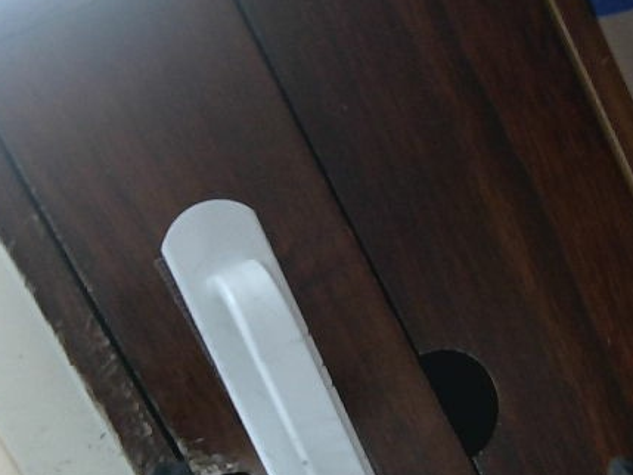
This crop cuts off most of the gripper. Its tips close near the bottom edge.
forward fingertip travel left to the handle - 1.9 cm
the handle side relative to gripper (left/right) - left
